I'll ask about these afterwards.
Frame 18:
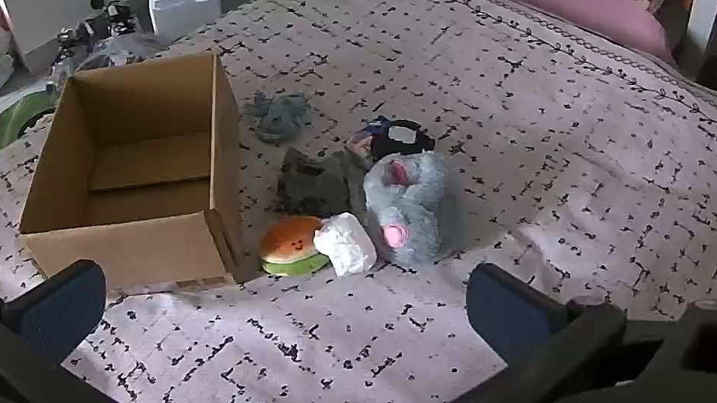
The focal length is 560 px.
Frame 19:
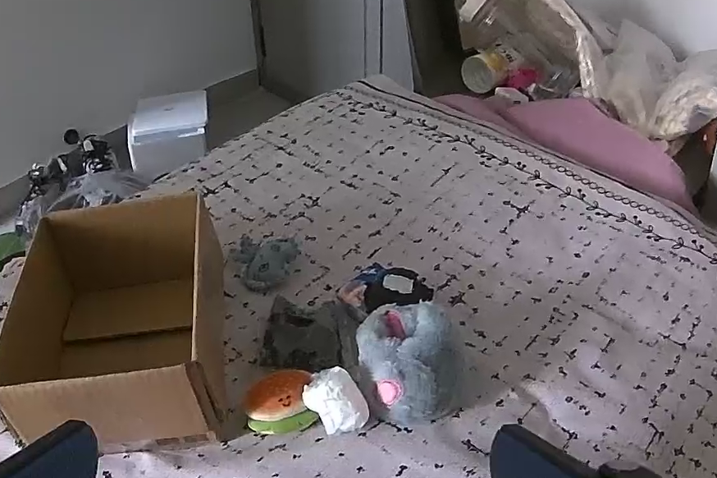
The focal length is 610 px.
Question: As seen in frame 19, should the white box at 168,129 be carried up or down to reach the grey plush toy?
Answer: down

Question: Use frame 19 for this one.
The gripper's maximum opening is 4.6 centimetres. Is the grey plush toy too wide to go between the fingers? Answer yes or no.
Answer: yes

